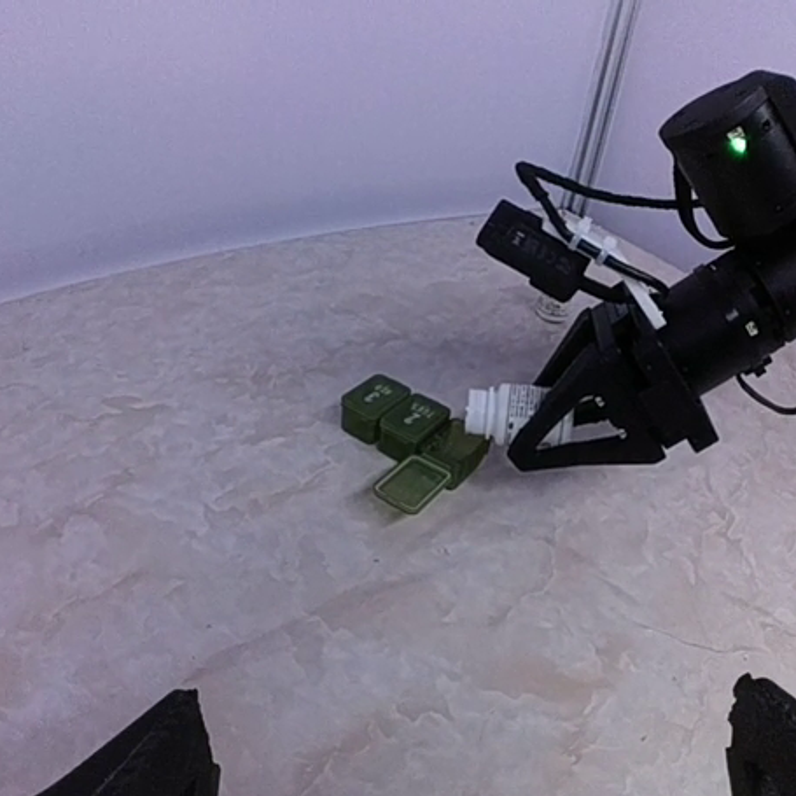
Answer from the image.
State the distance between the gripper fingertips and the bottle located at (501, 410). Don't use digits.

twenty-four centimetres

